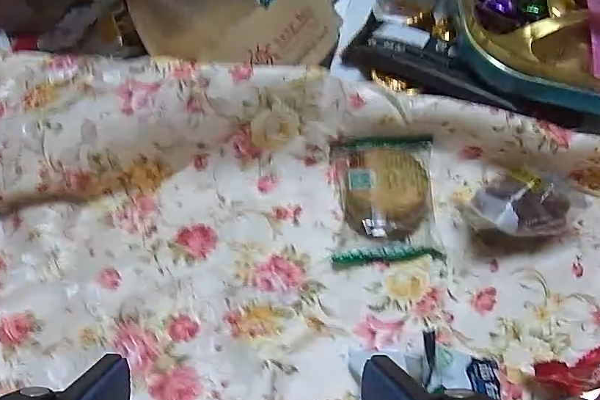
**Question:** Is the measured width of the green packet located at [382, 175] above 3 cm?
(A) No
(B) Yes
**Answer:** B

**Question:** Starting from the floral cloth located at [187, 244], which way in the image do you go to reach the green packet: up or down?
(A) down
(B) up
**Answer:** B

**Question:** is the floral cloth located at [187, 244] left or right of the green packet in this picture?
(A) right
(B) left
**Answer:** B

